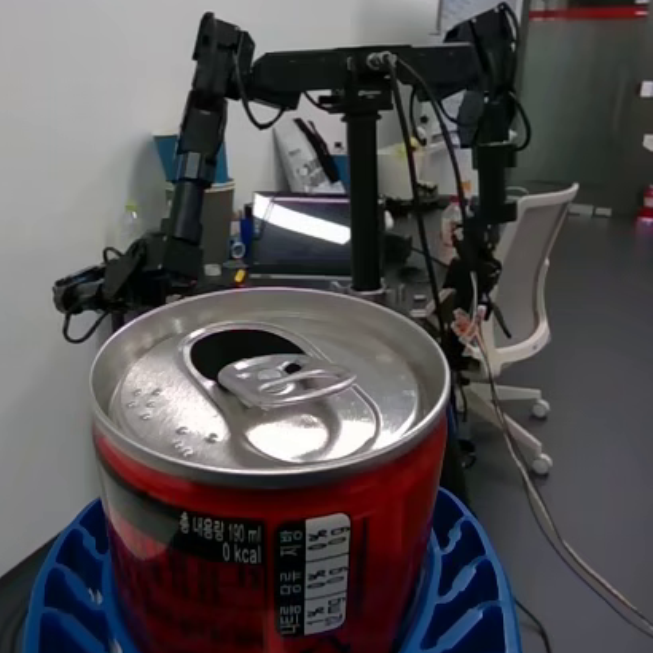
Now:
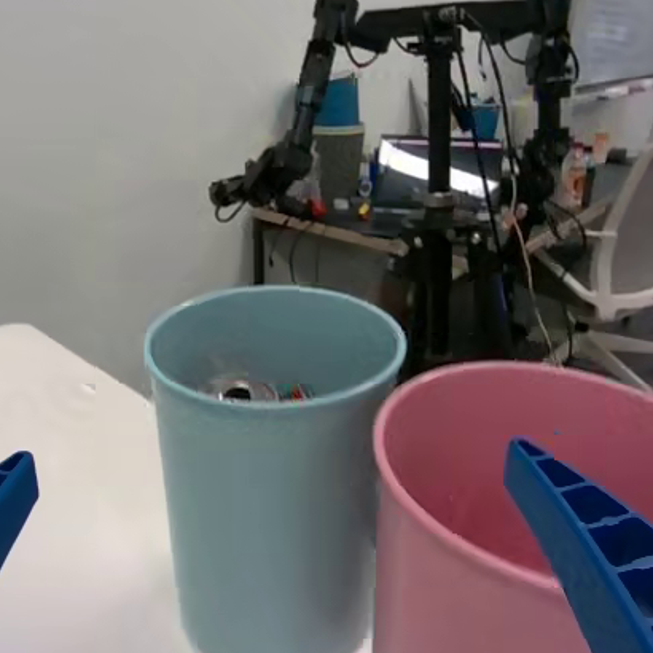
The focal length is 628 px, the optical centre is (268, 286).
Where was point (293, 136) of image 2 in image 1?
[174, 225]
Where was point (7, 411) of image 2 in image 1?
out of view
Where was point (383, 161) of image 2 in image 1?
[258, 220]
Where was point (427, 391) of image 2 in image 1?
out of view
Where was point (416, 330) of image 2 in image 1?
hidden
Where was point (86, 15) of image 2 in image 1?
out of view
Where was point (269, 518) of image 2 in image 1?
out of view
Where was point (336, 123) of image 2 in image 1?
hidden
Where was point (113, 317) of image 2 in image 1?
out of view
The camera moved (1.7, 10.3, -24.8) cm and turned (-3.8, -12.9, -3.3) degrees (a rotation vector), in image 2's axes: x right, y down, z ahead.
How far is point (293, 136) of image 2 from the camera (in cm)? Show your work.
Match in image 1: (174, 225)
Lens distortion: small
Corrected for the turn = (174, 225) rotated by (3.8, 12.9, 3.3) degrees = (321, 182)
Shift in y = 182 − 136 = 46 px
Pixels from centre = 182 − 286 = -104 px
Depth = (focal length × move down − pixels from centre × move ahead) ÷ shift = (628 × 10.3 − (-104) × (-24.8)) ÷ 46 = (6468.4 − 2579.2) ÷ 46 = 3889.2 ÷ 46 = 84.5 cm
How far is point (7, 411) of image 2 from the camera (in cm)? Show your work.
Match in image 1: out of view, so can't triangulate
Estimated depth ≈ 71.9 cm
